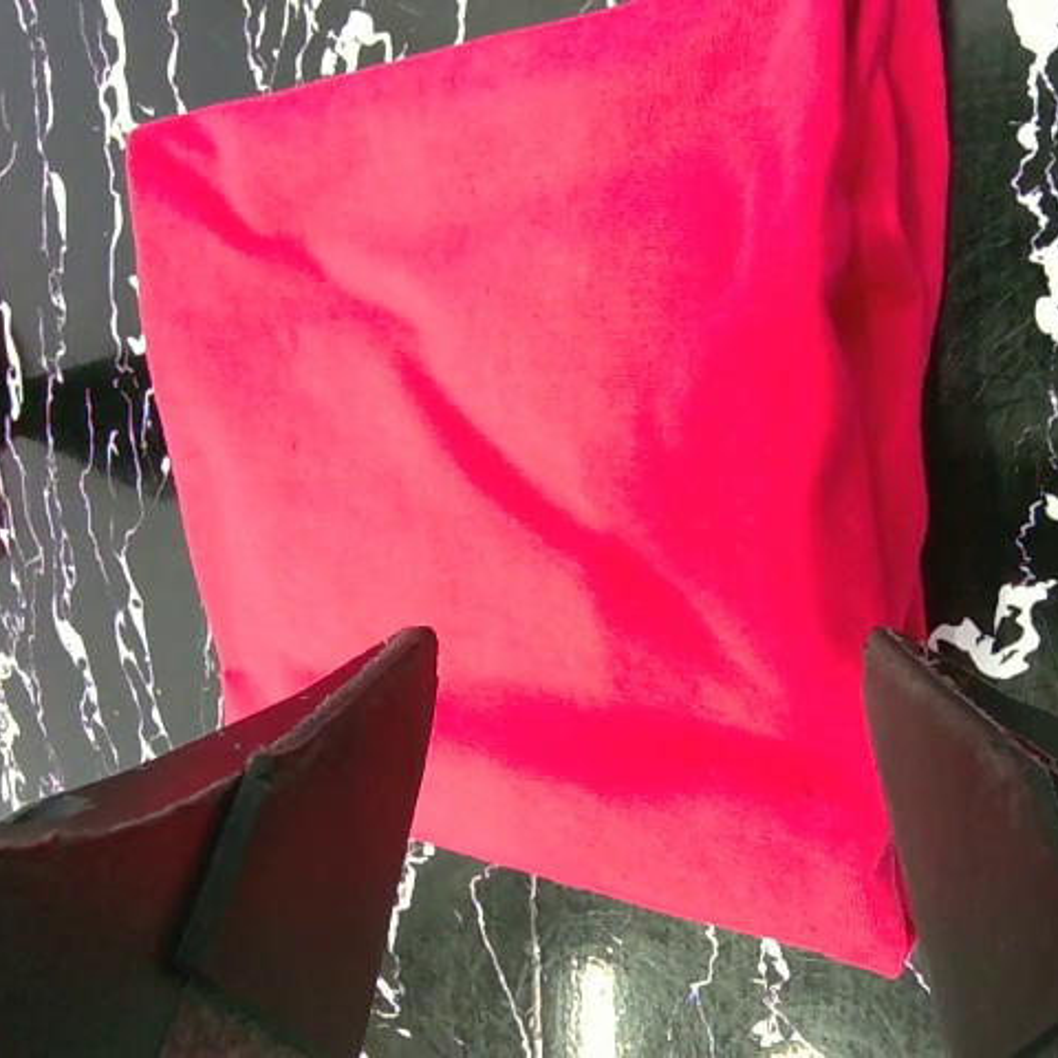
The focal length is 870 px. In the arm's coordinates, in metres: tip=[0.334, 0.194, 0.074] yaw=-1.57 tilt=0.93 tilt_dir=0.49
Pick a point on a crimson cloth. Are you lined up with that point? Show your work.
Crimson cloth: pixel (538, 325)
Going straight down, the gripper lands at: (735, 621)
Offset right in the image ≈ -0.049 m
Offset up in the image ≈ 0.064 m
Image right, in the arm's axes = (cos(yaw), sin(yaw)) = (cos(-1.57), sin(-1.57)) = (0.001, -1.000)
Image up, in the arm's axes = (-sin(yaw), cos(yaw)) = (1.000, 0.001)
Move = offset right × image right + offset up × image up = -0.049 × (0.001, -1.000) + 0.064 × (1.000, 0.001) = (0.064, 0.049) m
Goal = tip + move = (0.334, 0.194) + (0.064, 0.049) = (0.398, 0.243) m
Length of the move = √(0.064² + 0.049²) = 0.081 m
Lined up (within 0.02 m)? 0.081 ≥ 0.02, so no
